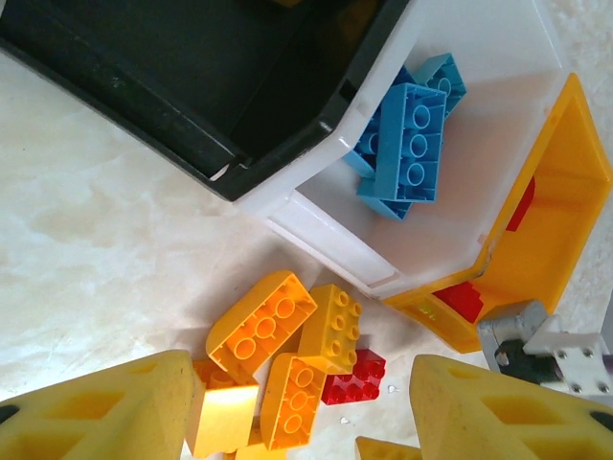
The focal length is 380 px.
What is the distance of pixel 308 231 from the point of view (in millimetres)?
193

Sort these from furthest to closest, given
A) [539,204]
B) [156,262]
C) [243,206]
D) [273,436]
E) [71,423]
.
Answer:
[539,204] → [273,436] → [156,262] → [243,206] → [71,423]

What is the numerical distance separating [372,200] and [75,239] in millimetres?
167

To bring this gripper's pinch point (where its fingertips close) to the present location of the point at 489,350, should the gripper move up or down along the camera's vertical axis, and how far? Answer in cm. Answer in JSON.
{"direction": "down", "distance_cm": 2.3}

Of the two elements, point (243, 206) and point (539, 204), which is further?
point (539, 204)

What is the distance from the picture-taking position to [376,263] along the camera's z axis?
223mm

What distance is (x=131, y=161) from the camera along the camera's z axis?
182mm

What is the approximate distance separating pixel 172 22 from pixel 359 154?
0.121 metres

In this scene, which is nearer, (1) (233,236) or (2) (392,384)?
(1) (233,236)

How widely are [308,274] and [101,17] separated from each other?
0.580ft

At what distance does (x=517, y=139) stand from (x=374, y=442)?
0.633 ft

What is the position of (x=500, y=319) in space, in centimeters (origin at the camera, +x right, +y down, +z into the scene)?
(9.7, 4.2, 18.1)

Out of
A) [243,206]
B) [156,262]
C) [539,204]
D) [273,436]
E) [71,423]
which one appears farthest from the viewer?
[539,204]

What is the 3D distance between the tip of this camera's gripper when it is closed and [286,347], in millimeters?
157

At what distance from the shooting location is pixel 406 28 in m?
0.155

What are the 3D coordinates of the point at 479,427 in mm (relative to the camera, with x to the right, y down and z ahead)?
(29, 32, 61)

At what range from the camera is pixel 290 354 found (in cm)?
23.1

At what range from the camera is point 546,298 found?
27.8cm

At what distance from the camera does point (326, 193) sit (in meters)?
0.243

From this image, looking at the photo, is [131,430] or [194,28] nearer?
[131,430]

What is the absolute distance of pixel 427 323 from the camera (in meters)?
0.270

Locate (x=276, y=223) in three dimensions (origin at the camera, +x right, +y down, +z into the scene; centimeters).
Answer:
(-1.1, -0.4, 17.7)

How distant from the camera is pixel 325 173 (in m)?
0.240

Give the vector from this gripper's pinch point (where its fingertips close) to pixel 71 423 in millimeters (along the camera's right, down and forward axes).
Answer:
(-37, -4, -35)

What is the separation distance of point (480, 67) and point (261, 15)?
0.147m

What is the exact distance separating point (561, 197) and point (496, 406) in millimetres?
291

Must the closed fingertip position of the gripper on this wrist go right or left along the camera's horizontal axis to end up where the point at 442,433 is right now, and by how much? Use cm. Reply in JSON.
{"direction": "right", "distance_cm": 2.8}
